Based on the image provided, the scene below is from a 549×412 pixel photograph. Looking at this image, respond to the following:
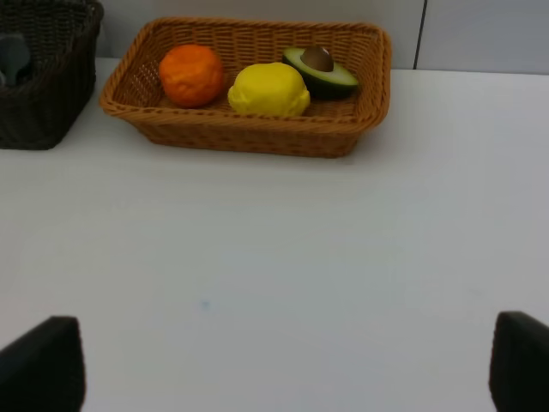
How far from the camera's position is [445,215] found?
0.490 meters

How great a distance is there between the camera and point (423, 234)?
47.5cm

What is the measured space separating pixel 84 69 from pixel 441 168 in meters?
0.413

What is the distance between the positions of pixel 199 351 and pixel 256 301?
0.203ft

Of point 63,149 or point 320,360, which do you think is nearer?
point 320,360

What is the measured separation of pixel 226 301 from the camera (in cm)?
43.6

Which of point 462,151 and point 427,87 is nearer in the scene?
point 462,151

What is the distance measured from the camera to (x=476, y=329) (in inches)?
16.00

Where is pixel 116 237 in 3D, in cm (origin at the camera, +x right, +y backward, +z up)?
(-14.9, -49.3, -2.6)

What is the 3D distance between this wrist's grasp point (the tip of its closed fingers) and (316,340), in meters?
0.298

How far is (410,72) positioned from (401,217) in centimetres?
25.2

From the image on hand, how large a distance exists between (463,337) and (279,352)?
14.3cm

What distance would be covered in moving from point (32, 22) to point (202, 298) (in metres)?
0.440

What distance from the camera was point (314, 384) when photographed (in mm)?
383

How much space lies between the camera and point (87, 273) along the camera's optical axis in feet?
1.526

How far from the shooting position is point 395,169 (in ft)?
1.765

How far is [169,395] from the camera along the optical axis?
0.383 meters

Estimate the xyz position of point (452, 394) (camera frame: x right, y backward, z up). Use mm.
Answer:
(127, -372, -131)

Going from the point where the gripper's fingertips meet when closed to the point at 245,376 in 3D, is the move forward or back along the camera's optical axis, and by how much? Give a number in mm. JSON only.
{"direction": "forward", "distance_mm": 270}

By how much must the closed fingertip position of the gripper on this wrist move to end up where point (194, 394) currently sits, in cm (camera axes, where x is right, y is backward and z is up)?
(-6.3, -26.3, -10.5)

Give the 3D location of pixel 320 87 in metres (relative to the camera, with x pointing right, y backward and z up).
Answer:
(0.054, -0.596, 0.140)

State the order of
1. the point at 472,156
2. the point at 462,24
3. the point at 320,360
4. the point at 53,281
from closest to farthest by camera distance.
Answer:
the point at 320,360
the point at 53,281
the point at 472,156
the point at 462,24

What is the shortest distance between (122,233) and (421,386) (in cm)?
29.8

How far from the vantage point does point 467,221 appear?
48.3 centimetres

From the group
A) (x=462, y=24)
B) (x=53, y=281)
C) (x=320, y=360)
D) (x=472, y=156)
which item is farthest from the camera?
(x=462, y=24)

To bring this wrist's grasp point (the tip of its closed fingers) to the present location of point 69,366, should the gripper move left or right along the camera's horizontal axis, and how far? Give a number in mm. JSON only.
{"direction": "left", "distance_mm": 47}

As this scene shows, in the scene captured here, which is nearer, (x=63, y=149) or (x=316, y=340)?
(x=316, y=340)
